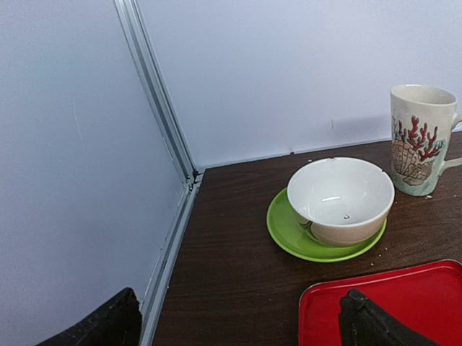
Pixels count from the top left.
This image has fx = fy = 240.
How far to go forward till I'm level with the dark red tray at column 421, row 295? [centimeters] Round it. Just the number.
5

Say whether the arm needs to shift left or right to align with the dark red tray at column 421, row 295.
right

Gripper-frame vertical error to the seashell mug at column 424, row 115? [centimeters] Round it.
up 7

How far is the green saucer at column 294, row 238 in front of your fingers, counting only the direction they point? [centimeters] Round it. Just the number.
16

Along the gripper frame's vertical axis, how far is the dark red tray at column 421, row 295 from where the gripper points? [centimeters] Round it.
down 9

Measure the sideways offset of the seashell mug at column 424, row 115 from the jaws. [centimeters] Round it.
right 21

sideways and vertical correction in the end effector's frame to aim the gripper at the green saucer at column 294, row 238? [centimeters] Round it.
right 6; down 9

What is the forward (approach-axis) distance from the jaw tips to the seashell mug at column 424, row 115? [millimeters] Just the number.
163

